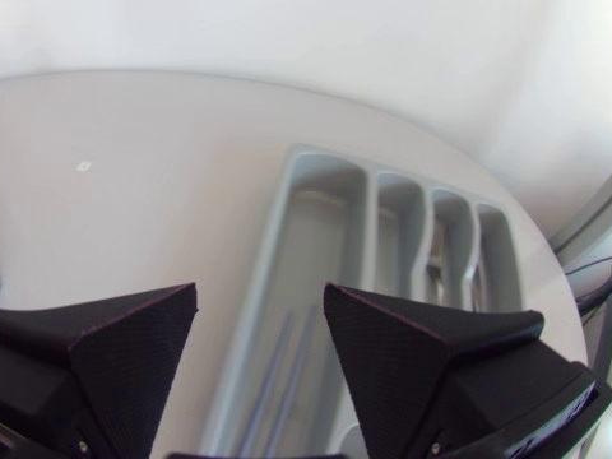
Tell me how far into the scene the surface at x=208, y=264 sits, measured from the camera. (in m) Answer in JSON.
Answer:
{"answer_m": 0.261}
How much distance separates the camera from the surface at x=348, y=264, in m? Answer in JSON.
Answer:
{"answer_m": 0.263}
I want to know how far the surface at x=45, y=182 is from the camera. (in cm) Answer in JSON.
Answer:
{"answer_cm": 26.5}
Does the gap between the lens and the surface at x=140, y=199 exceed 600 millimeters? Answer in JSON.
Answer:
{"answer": false}
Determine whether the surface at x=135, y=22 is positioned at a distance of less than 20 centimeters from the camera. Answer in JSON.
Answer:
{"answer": false}
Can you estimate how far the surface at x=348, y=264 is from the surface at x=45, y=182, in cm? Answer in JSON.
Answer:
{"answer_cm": 39.2}
